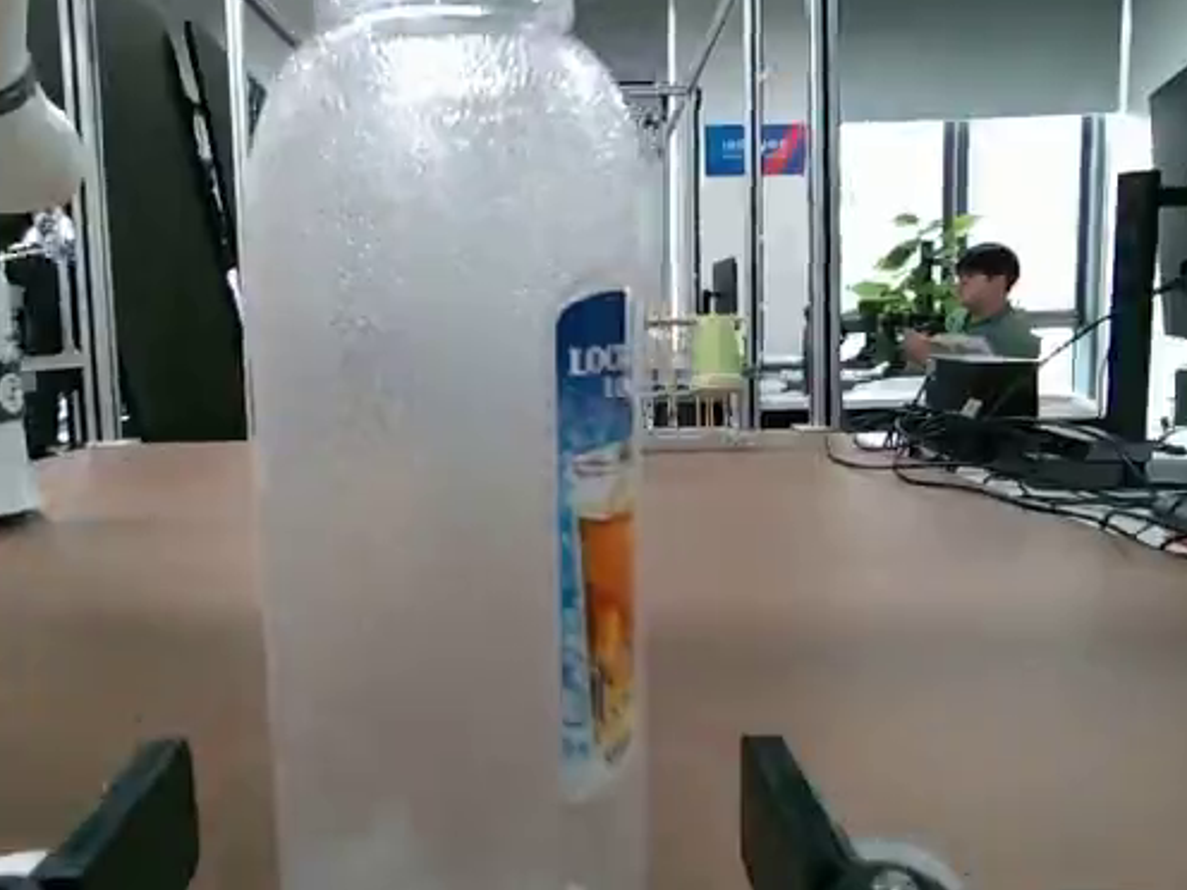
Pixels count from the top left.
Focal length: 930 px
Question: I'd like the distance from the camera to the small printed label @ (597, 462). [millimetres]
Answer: The depth is 184 mm.

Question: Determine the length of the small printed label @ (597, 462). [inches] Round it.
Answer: Probably 4 in.

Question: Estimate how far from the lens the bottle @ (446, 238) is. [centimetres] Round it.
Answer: 17 cm, roughly.

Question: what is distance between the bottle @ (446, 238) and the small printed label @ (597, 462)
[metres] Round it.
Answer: approx 0.05 m

